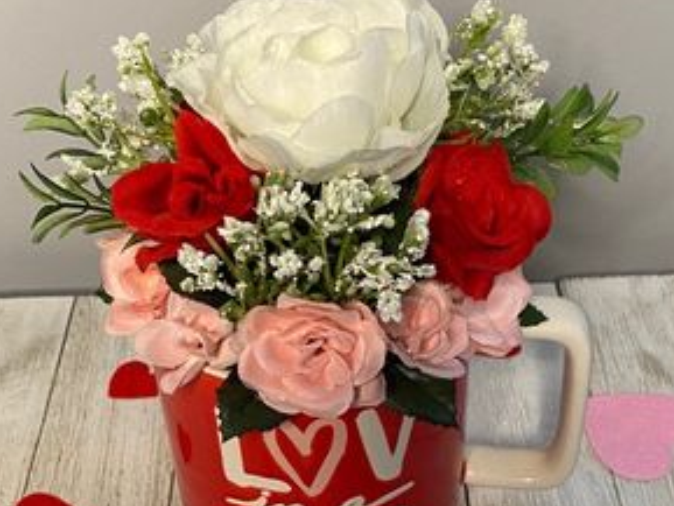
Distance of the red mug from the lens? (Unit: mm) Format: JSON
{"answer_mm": 585}
